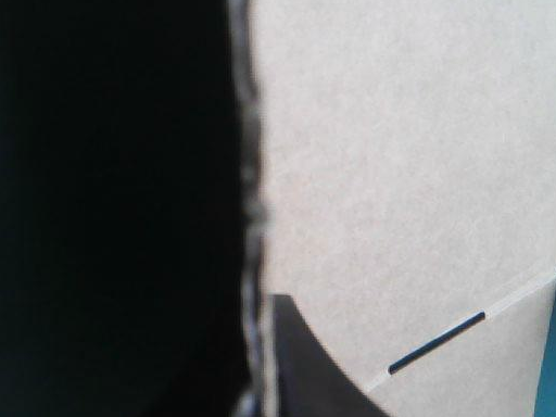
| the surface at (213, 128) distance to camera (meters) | 0.137 |
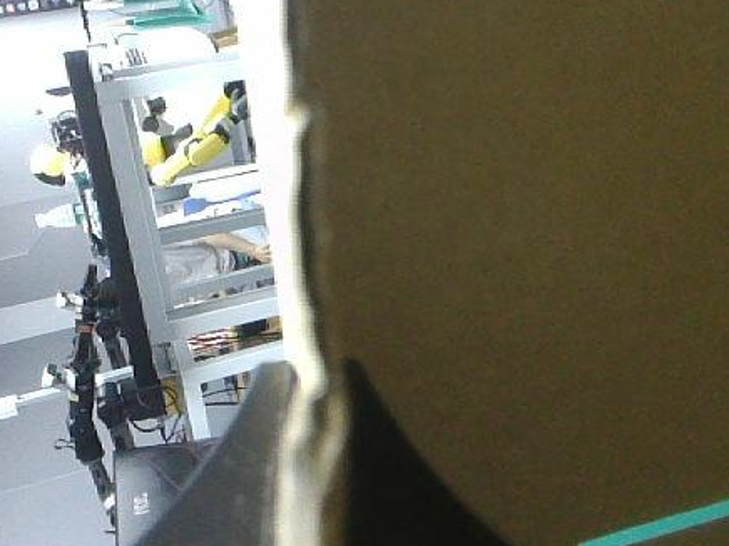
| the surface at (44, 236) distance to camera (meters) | 5.716 |
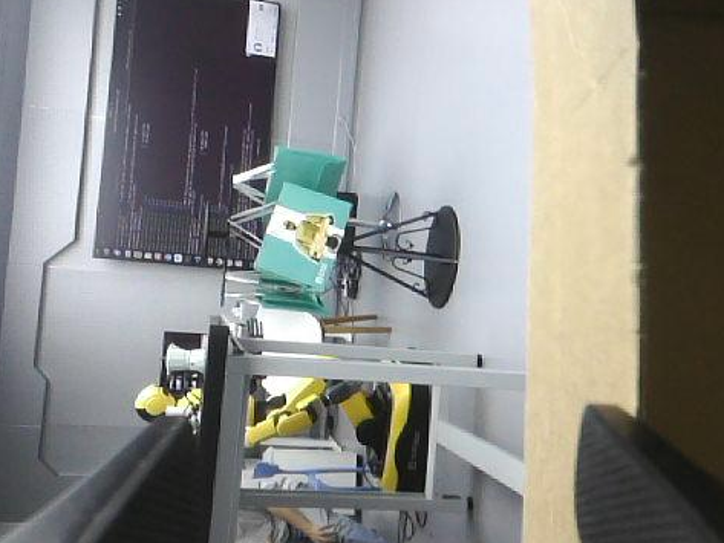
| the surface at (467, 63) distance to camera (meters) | 3.548 |
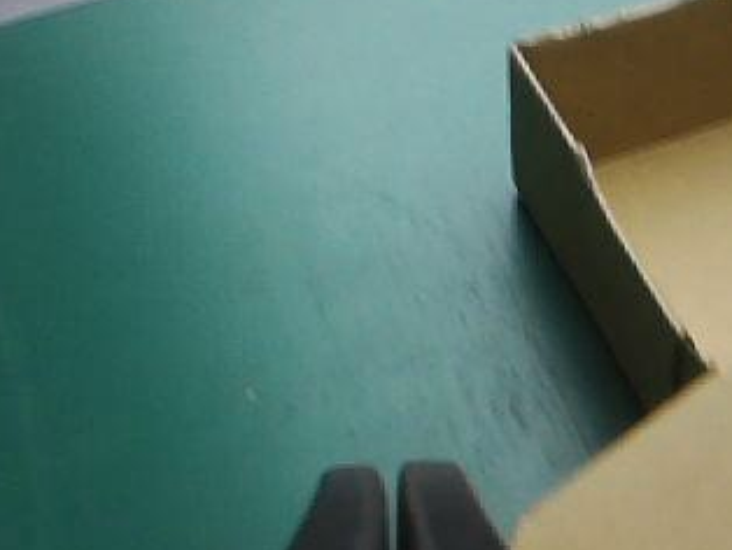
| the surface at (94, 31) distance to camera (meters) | 0.766 |
